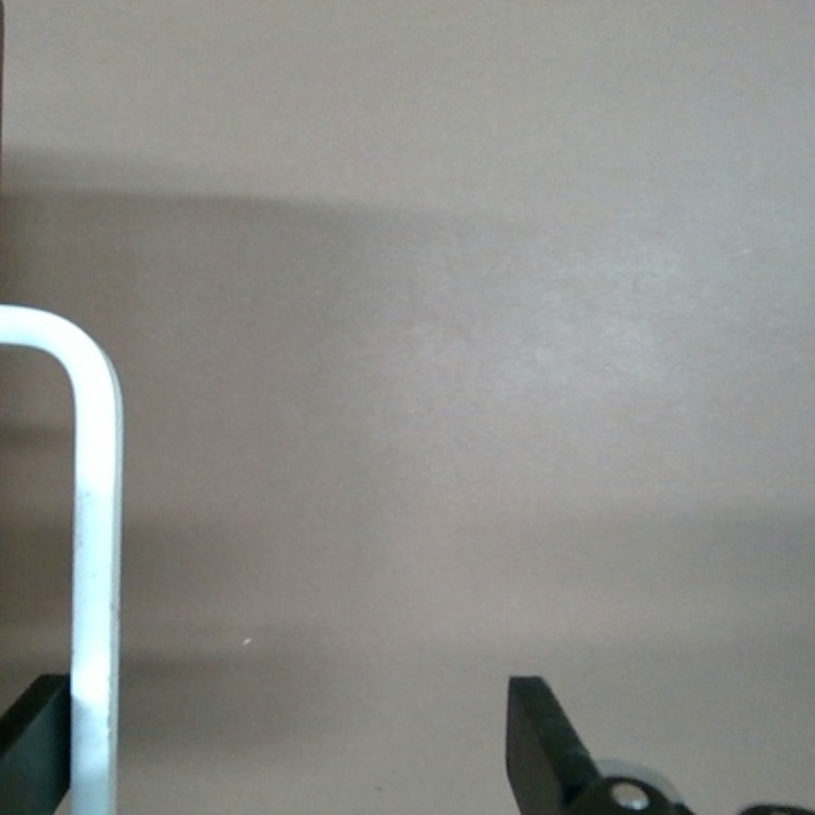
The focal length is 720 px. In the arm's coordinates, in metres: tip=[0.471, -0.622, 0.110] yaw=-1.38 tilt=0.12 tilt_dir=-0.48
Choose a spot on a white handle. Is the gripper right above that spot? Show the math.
White handle: at (93, 557)
Where the gripper would land: (294, 612)
Offset right in the image: about -0.036 m
Offset up in the image: about 0.044 m
Image right, in the arm's axes = (cos(yaw), sin(yaw)) = (cos(-1.38), sin(-1.38)) = (0.190, -0.982)
Image up, in the arm's axes = (-sin(yaw), cos(yaw)) = (0.982, 0.190)
Move = offset right * image right + offset up * image up = -0.036 * (0.190, -0.982) + 0.044 * (0.982, 0.190) = (0.036, 0.044) m
Target = tip + move = (0.471, -0.622) + (0.036, 0.044) = (0.507, -0.578) m
Distance to move = sqrt(0.036^2 + 0.044^2) = 0.057 m
Lined up (within 0.02 m)? 0.057 >= 0.02, so no
